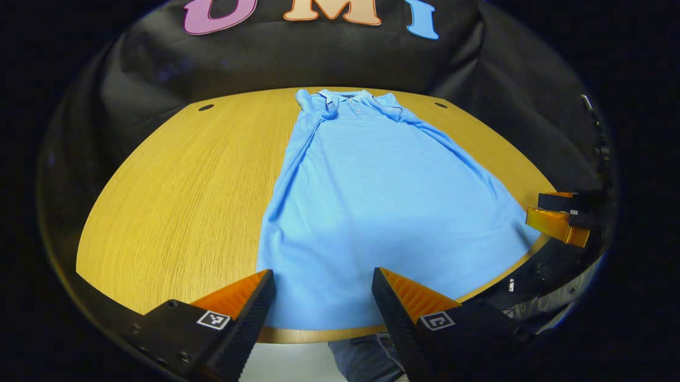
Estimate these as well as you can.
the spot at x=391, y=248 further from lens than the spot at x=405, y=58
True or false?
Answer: False
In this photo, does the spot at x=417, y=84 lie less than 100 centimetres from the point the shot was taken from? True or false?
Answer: True
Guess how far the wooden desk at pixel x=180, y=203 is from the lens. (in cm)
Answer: Approx. 18.8 centimetres
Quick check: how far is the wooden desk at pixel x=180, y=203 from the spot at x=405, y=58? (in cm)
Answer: Approx. 83.1 centimetres
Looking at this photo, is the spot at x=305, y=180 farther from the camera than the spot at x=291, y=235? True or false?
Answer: True
